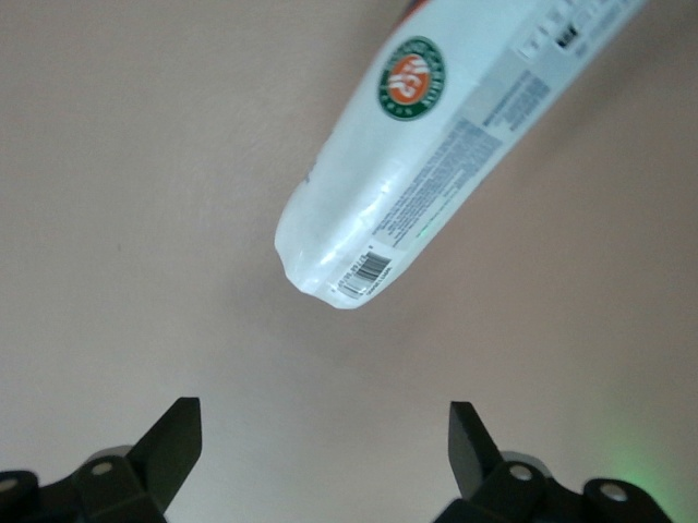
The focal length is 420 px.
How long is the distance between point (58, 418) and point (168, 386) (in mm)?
162

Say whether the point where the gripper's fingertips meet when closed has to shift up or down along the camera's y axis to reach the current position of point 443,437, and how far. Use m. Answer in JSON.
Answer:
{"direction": "down", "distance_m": 0.101}

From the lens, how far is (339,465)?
0.451 metres

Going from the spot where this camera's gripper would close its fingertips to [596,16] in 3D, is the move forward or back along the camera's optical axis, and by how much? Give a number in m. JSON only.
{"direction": "back", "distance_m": 0.024}

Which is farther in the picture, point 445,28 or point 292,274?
point 292,274

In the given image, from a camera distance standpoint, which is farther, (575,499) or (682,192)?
(682,192)

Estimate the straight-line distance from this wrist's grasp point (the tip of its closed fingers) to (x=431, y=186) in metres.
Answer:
0.106

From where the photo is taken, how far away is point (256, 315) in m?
0.332

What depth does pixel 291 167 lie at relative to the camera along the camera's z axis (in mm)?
255

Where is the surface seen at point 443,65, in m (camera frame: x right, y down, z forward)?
(0.033, -0.073, 0.153)

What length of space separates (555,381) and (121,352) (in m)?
0.374

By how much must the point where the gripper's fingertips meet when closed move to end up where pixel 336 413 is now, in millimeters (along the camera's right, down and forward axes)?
(-5, 76, 232)

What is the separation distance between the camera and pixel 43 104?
0.247 metres

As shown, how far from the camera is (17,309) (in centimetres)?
35.6

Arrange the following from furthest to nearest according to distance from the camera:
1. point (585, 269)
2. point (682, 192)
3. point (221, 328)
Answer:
point (221, 328)
point (585, 269)
point (682, 192)

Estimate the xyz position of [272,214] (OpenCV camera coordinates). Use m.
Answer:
(-0.052, -0.034, 0.276)

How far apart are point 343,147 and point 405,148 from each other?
0.031m

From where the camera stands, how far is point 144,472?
0.114m

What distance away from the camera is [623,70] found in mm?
207

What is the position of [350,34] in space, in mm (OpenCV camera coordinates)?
(-1, -116, 210)

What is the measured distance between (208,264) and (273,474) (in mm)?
293

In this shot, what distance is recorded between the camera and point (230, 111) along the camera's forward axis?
9.41 inches

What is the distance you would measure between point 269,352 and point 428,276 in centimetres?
15.2

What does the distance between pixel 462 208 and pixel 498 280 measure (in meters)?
0.063

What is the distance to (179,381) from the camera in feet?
1.288

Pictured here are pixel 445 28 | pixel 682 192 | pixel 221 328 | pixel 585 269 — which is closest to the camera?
pixel 445 28

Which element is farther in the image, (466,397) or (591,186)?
(466,397)
